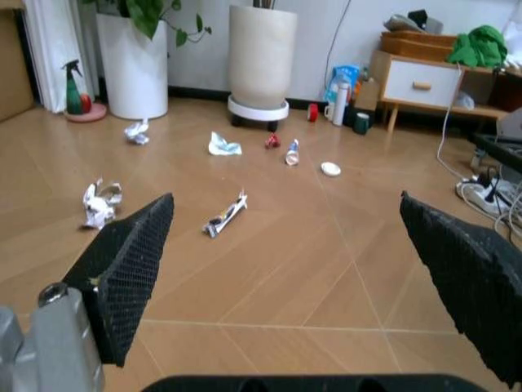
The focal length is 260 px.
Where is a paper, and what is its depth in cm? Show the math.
Location: (218, 146)
Endpoints: (210, 142), (241, 150)
Apparent size = √((241 - 210)² + (150 - 142)²) = 32 px
Actual size ≈ 15.6 cm
Depth = focal length · actual size / apparent size = 260 · 15.6 / 32 = 126.8 cm
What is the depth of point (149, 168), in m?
1.13
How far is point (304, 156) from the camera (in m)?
1.39
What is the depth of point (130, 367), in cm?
52.0
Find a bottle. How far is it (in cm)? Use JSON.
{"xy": [343, 87], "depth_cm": 176.7}
